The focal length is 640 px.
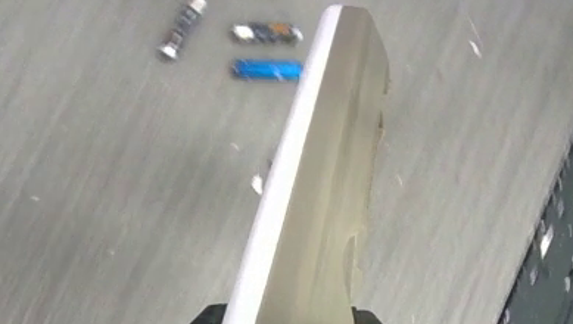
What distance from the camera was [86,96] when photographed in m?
0.385

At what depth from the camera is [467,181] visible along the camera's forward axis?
0.441 m

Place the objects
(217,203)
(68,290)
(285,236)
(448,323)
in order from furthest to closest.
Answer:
(448,323) > (217,203) > (68,290) > (285,236)

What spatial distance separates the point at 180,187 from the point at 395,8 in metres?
0.191

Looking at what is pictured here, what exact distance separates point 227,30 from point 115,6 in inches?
2.70

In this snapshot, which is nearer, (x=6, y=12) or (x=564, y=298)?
(x=6, y=12)

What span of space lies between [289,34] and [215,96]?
2.45 inches

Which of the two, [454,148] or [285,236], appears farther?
[454,148]

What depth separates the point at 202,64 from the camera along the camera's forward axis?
1.331 feet

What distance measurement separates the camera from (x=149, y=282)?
1.239 feet

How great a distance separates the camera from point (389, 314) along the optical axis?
0.413 meters

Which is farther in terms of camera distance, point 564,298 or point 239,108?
point 564,298

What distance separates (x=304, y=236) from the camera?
4.72 inches

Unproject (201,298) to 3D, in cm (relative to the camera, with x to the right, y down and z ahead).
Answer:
(-5.2, 8.4, 38.4)

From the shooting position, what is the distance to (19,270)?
361 millimetres

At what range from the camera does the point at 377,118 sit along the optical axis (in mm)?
160

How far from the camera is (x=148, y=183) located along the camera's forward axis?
38.6cm

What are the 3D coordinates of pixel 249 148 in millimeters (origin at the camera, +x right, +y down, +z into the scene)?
(-23, -8, 406)

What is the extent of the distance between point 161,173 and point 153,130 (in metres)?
0.026

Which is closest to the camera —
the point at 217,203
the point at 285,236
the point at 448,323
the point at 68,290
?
the point at 285,236

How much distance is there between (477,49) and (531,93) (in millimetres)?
51

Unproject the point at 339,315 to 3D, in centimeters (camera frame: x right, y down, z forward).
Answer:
(1.0, 2.9, 11.7)

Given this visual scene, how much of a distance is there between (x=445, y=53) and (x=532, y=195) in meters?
0.118
